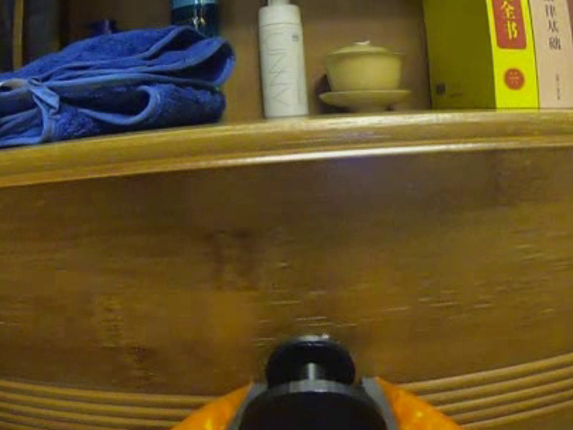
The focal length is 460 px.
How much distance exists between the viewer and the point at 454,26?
41.7 cm

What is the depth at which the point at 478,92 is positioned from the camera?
1.274 feet

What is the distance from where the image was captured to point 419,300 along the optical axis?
15.0 cm

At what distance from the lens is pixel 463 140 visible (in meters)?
0.14

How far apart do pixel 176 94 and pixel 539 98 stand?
30.2cm

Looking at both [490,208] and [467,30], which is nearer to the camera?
[490,208]

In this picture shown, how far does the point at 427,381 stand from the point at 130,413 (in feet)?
0.39

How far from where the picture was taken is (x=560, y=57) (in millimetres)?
341

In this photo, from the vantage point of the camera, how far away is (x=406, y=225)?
14.3 cm

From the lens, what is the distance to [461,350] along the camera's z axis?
6.12 inches

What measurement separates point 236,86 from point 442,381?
18.83 inches

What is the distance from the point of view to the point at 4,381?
6.51 inches

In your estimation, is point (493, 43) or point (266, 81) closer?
point (493, 43)

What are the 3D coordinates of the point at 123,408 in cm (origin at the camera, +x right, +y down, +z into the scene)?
(-6.7, 8.9, 16.5)

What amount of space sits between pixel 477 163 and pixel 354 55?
1.158 ft

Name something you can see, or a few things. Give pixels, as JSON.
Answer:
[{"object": "round black drawer knob", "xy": [311, 412]}, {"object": "countertop", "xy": [304, 133]}]

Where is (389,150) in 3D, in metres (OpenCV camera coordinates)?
(0.031, -0.023, 0.138)

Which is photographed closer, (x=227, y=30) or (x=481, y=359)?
(x=481, y=359)
